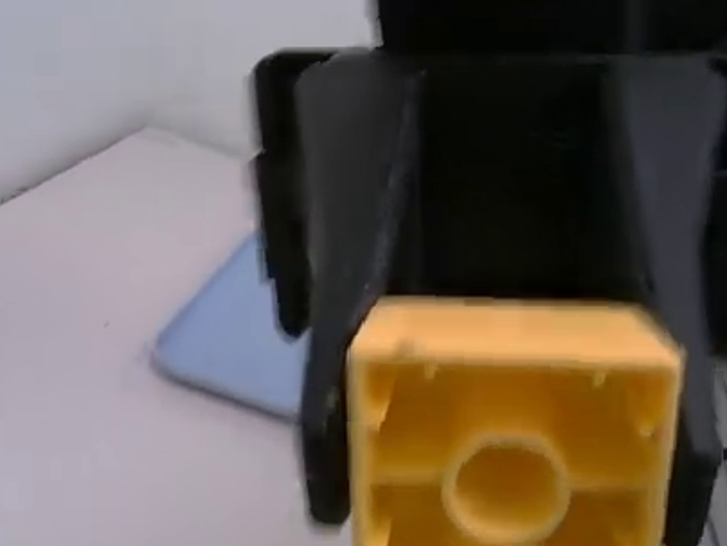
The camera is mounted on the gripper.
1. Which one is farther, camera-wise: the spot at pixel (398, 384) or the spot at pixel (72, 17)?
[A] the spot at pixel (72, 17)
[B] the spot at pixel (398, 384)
A
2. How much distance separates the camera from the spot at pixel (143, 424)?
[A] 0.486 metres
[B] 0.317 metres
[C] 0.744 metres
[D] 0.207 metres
A
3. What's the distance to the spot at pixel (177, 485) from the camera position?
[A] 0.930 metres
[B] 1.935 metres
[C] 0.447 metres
C
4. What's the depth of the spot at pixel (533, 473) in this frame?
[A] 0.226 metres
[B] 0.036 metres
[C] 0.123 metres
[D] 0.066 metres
D
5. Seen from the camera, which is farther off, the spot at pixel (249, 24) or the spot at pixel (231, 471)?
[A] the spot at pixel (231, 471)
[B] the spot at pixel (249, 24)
B
